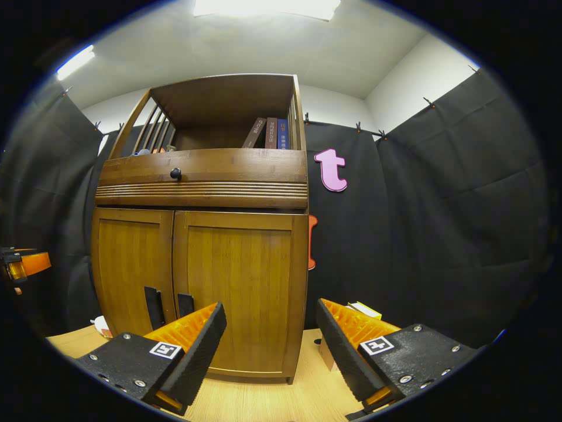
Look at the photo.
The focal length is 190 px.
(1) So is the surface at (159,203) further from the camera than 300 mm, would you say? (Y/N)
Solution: Y
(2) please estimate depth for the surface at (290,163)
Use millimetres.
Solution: Somewhere near 410 mm.
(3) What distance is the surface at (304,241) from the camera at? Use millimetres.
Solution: About 373 mm from the camera.
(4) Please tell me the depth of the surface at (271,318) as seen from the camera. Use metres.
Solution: Maybe 0.343 m.
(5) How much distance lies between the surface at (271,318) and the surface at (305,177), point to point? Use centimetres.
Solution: About 36.0 cm.
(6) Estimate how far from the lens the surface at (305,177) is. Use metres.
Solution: It's about 0.403 m away.
